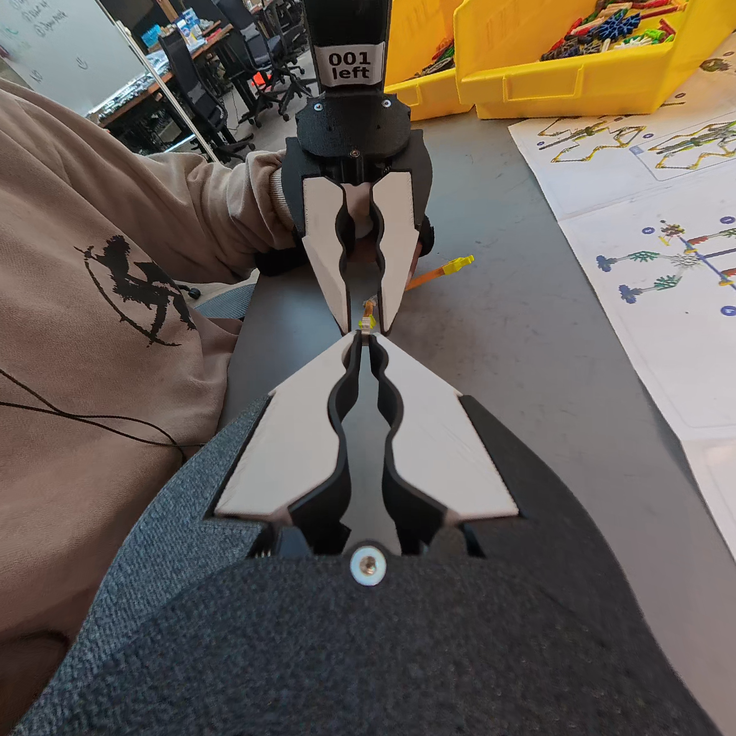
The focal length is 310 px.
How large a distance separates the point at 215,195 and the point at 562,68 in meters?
0.364

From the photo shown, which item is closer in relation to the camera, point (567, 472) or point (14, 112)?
point (567, 472)

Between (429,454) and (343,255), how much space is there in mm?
141

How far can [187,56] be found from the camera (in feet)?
8.773

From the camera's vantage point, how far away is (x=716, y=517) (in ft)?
0.425

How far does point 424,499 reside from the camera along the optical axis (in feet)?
0.218

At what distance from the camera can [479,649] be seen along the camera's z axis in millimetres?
43

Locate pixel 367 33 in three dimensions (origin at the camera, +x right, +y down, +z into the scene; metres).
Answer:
(0.000, -0.175, 0.162)

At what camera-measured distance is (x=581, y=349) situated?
0.190m

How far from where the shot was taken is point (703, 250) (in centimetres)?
19.2

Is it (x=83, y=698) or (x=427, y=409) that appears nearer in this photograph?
(x=83, y=698)

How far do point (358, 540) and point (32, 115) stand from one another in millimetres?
435

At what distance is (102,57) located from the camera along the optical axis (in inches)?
82.91

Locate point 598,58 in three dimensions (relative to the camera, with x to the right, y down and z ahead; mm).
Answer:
(193, -259, 258)

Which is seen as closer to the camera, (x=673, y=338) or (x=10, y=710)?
(x=673, y=338)

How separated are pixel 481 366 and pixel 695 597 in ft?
0.450

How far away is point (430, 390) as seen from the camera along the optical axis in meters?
0.099
